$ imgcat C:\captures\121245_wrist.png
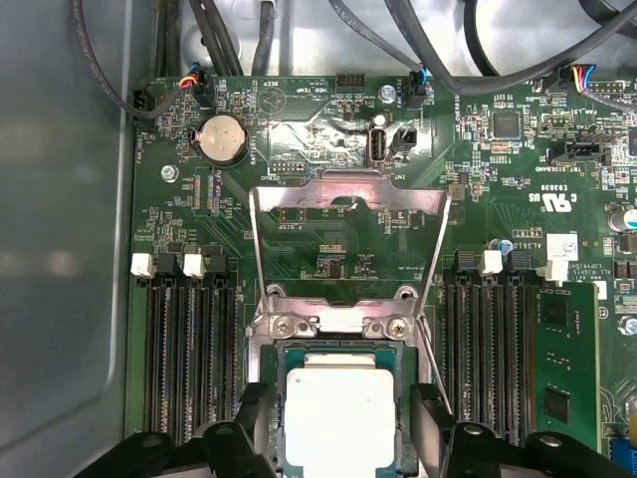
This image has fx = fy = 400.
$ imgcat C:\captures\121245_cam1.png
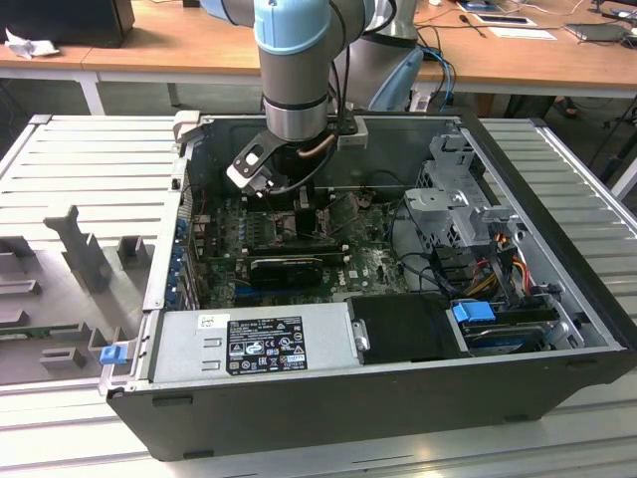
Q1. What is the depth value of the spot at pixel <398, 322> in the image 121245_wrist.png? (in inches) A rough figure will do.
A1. 6

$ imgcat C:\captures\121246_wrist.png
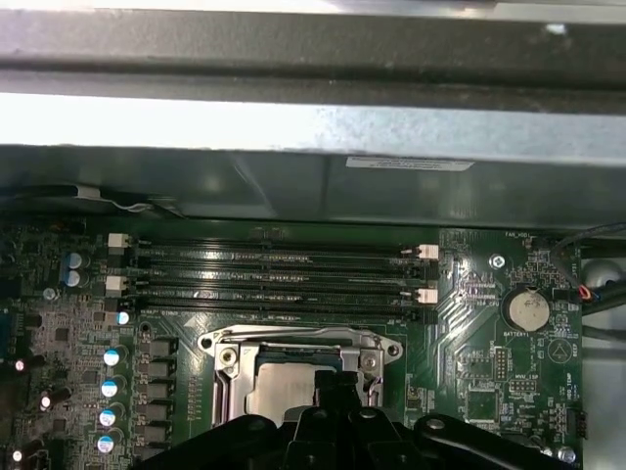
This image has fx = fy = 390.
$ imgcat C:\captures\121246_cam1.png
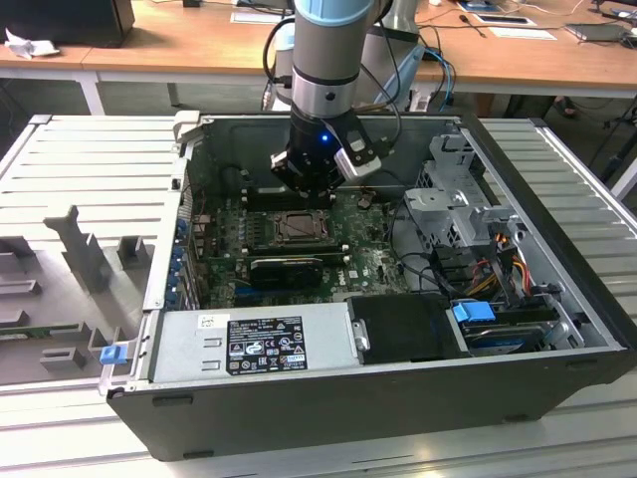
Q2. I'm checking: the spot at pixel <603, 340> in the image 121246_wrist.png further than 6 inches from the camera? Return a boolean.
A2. true

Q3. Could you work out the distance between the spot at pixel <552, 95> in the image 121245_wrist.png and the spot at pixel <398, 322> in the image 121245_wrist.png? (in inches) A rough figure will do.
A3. 5

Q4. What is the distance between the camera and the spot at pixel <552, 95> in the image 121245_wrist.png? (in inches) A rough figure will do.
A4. 7

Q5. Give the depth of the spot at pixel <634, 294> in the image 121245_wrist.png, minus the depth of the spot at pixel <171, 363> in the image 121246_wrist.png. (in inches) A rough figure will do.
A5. -1

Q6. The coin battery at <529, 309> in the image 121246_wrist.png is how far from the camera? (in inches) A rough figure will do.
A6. 7

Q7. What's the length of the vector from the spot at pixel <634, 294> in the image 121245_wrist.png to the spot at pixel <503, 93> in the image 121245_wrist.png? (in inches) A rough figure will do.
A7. 4

